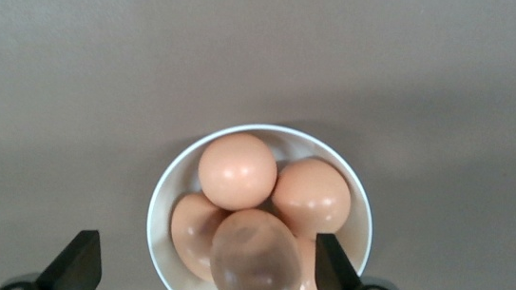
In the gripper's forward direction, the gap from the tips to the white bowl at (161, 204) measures 4.0 cm.
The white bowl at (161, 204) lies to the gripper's left.
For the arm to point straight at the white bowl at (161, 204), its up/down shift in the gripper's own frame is 0.1 cm up.
